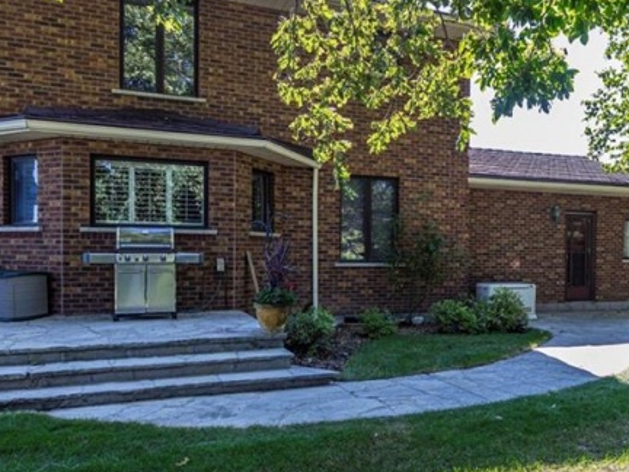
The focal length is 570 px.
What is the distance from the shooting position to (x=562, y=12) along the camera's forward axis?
439cm

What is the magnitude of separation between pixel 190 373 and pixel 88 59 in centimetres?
599

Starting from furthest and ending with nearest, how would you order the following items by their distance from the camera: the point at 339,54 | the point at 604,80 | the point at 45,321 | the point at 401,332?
1. the point at 604,80
2. the point at 401,332
3. the point at 45,321
4. the point at 339,54

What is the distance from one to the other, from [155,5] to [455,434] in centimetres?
508

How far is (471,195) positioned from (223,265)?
6.32 m

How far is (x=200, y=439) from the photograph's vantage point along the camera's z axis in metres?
5.12

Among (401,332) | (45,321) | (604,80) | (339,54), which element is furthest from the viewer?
(604,80)

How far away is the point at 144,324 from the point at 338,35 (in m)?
5.01

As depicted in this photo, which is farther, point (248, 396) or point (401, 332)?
point (401, 332)

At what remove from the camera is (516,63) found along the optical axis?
182 inches

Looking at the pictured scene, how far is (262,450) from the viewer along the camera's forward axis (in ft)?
15.6

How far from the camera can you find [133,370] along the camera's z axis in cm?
678

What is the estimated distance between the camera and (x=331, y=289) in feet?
37.3

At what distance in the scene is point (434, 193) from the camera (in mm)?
12113

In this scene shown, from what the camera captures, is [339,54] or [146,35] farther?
[146,35]

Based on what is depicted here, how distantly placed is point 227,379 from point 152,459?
224 cm

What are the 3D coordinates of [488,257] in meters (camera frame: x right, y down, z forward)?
(4.13, 0.48, 13.25)

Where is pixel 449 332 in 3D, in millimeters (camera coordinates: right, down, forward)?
(2565, 1798, 10757)

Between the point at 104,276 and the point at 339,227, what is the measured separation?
442cm

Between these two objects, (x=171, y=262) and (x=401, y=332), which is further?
(x=401, y=332)

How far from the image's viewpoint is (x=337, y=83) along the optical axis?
6.10 m

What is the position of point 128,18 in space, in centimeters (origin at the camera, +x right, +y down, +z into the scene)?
(-327, -389, 1012)

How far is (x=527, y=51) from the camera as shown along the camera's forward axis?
4940 millimetres
